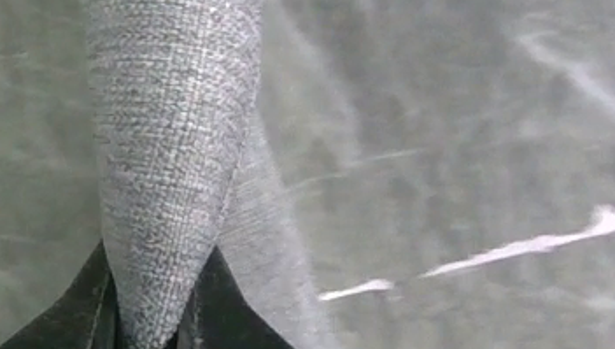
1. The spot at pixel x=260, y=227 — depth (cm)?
19.7
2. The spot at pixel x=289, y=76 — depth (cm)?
20.7
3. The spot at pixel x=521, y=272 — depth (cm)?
25.4
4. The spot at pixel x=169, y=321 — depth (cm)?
9.9
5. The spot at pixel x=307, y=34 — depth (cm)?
21.1
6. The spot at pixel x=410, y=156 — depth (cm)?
23.0
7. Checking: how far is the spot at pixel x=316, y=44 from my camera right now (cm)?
21.3
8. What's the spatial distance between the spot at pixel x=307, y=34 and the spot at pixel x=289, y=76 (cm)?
1.4
